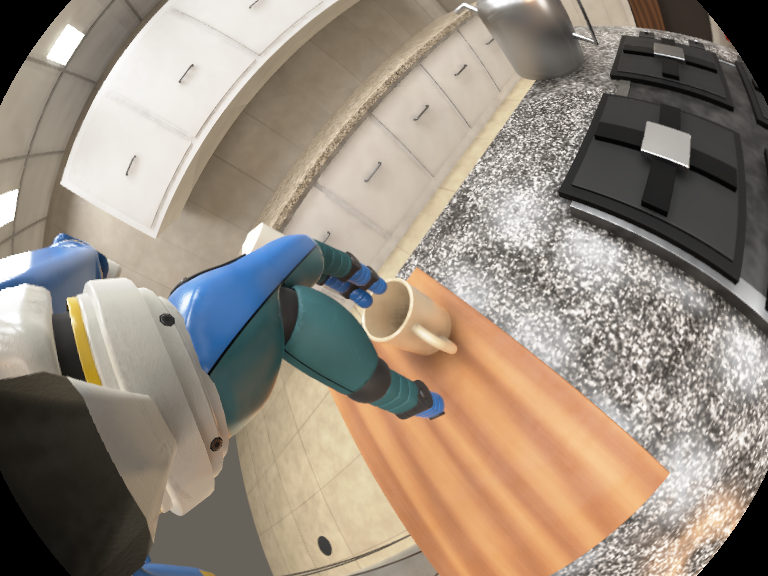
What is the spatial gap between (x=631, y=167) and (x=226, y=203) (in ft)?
8.196

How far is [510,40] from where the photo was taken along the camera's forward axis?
31.5cm

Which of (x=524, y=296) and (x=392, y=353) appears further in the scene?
(x=392, y=353)

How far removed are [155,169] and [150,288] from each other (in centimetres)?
146.6

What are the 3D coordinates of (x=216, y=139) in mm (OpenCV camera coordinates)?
(-1214, -1076, 1360)

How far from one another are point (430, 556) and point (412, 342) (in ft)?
0.938

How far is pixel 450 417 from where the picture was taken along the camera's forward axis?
0.883 ft

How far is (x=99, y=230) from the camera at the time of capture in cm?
126.8

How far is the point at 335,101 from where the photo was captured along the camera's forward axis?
1.906m

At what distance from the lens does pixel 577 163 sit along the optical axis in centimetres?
24.7

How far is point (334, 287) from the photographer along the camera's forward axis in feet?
0.643

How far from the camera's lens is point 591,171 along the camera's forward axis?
226 millimetres

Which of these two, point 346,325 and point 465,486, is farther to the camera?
point 465,486

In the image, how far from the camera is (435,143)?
5.659 ft

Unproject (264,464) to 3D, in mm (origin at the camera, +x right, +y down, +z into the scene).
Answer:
(-1320, 1950, 2147)

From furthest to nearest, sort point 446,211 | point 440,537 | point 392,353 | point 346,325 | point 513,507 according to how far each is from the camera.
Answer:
point 446,211 → point 392,353 → point 440,537 → point 513,507 → point 346,325

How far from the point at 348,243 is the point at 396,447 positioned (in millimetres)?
1618

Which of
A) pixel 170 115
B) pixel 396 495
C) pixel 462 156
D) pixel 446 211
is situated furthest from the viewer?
pixel 462 156

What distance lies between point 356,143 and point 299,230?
2.240 ft

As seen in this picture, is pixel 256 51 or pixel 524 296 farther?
pixel 256 51

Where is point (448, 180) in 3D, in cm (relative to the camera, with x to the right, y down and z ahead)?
(51.8, -86.4, 189.4)

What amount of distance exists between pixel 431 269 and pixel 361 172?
1416mm

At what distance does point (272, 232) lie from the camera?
0.606 meters
